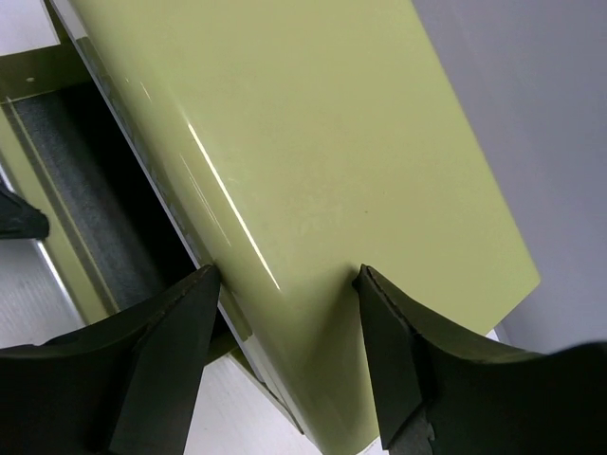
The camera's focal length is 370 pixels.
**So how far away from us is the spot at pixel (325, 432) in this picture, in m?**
roughly 0.141 m

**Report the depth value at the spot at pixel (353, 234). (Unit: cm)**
roughly 15.2 cm

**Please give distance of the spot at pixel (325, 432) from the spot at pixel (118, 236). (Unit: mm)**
roughly 224 mm

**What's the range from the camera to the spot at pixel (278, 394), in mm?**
roughly 170 mm

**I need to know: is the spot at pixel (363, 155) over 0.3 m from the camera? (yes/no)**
no

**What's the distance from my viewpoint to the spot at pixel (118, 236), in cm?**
roughly 28.7 cm

